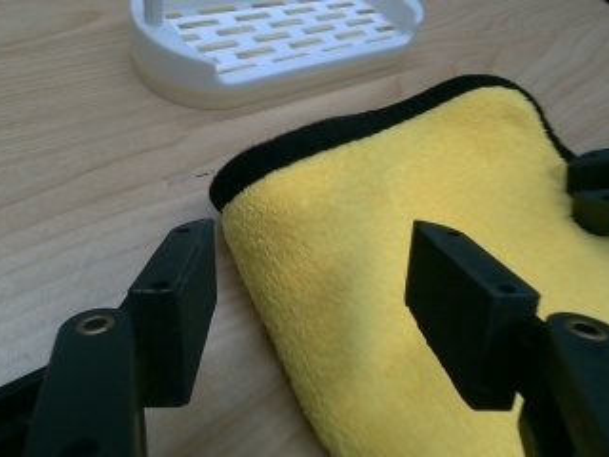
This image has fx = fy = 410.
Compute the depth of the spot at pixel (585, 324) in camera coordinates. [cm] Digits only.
6.8
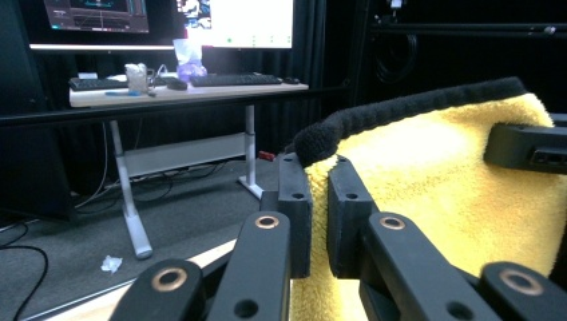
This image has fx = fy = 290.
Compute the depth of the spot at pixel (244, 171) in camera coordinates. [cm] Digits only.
215.3
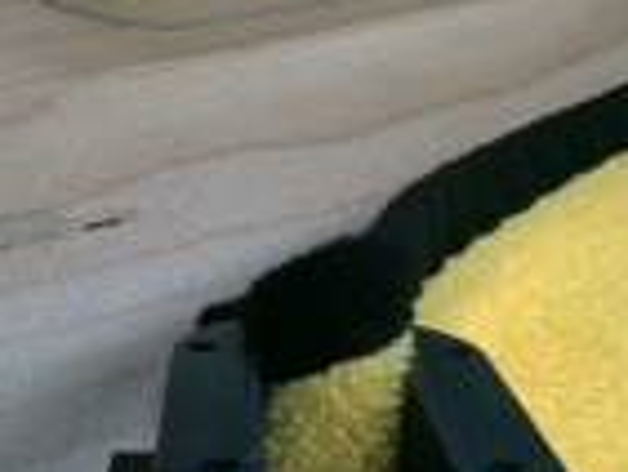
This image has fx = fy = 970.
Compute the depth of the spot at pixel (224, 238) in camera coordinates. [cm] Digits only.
13.0
